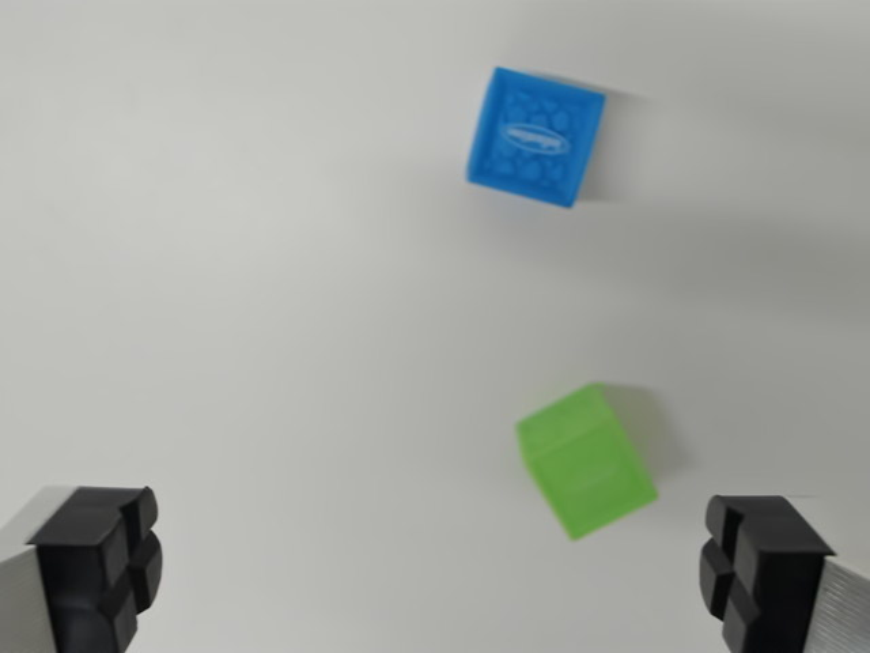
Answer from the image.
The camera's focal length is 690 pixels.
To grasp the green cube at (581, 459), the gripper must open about 5.3 cm.
